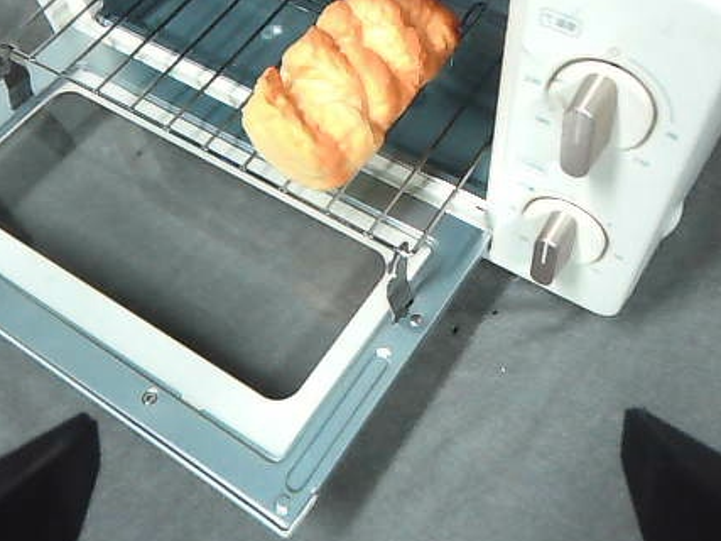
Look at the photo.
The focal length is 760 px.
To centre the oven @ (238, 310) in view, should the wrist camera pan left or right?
Left

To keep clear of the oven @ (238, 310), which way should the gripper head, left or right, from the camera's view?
Right

